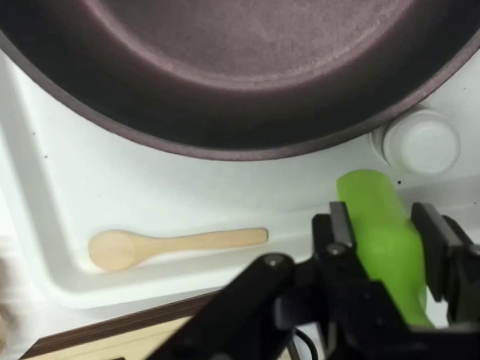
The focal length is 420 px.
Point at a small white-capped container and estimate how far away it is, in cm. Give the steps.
Position in the image: (424, 143)
Endpoints: (391, 167), (451, 124)
Size in the image = √((451 - 391)² + (167 - 124)²) = 74 px
Actual size ≈ 3.7 cm
Depth = focal length · actual size / size in the image = 420 · 3.7 / 74 = 21.0 cm
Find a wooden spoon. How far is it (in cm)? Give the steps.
Position in the image: (120, 250)
Endpoints: (87, 251), (235, 248)
Size in the image = √((235 - 87)² + (251 - 248)²) = 148 px
Actual size ≈ 10.7 cm
Depth = focal length · actual size / size in the image = 420 · 10.7 / 148 = 30.4 cm
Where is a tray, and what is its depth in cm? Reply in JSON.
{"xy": [24, 217], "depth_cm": 27.6}
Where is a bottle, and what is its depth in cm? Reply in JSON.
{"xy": [385, 229], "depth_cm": 15.3}
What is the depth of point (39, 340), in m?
0.318
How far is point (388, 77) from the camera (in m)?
0.237
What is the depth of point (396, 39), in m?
0.248
